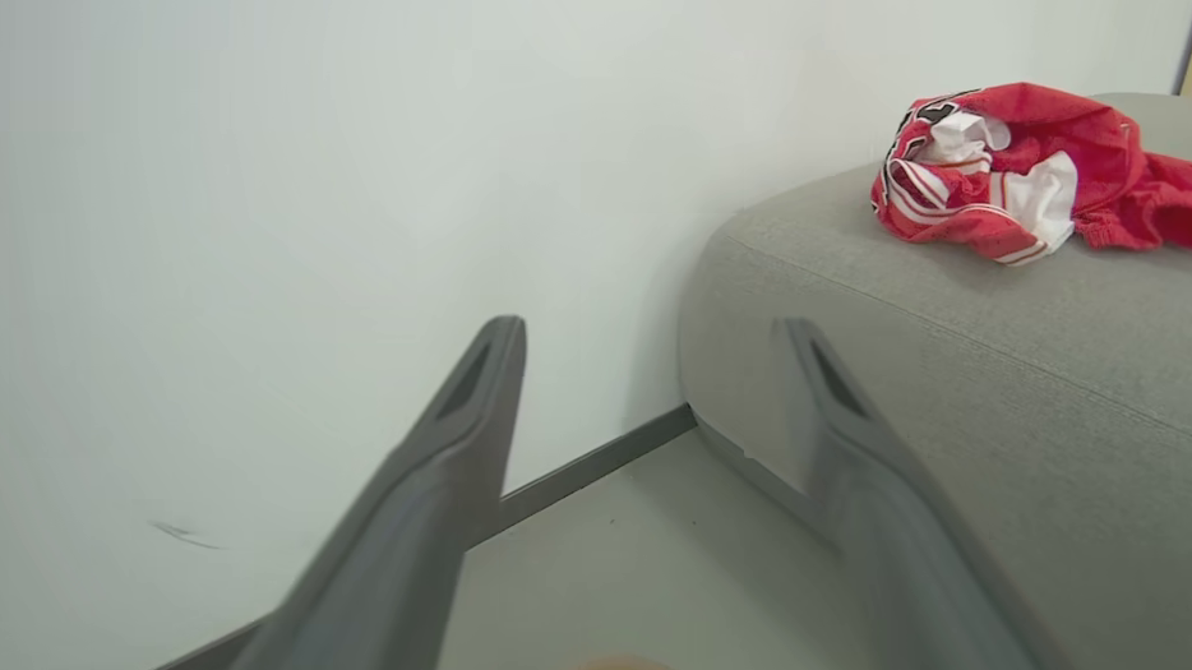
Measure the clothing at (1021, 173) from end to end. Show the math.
Actual span ≈ 22.9 cm
Endpoints: (874, 185), (1181, 160)
Span in the image = √((1181 − 874)² + (185 − 160)²) = 308 px
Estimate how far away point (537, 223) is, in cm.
58.0
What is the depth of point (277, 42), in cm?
41.4
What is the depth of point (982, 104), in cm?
50.7
